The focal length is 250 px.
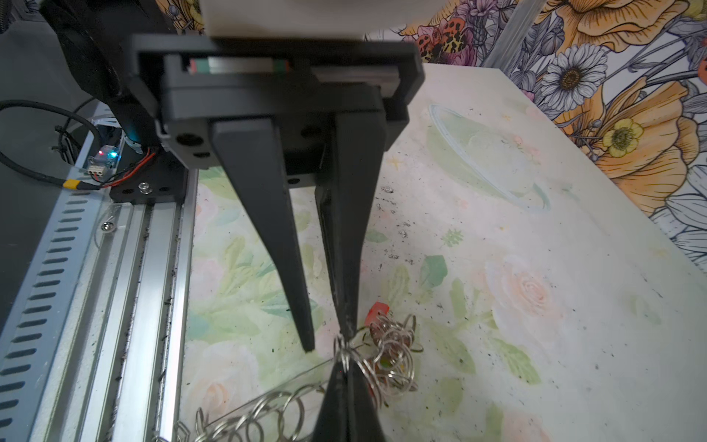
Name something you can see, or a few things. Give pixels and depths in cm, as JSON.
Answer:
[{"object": "red tag", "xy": [376, 309], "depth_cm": 25.9}]

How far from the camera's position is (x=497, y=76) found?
25.02 inches

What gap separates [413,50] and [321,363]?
224 mm

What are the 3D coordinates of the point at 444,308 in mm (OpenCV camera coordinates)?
(108, 77, 273)

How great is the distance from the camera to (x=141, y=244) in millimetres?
260

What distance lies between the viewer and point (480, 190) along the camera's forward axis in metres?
0.388

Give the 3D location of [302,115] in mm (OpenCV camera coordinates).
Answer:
(-15, -38, 84)

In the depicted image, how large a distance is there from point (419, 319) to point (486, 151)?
33.9cm

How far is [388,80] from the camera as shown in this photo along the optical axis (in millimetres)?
98

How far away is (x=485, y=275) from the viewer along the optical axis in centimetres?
30.6

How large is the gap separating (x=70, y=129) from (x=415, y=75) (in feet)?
1.423

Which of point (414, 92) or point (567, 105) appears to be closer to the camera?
point (414, 92)

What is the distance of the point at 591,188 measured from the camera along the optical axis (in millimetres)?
445

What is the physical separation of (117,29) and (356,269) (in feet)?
0.905

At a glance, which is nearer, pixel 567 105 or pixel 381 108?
pixel 381 108

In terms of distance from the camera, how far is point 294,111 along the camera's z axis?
0.082m

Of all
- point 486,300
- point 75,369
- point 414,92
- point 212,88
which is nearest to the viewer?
point 212,88

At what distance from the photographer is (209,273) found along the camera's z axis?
0.250 meters
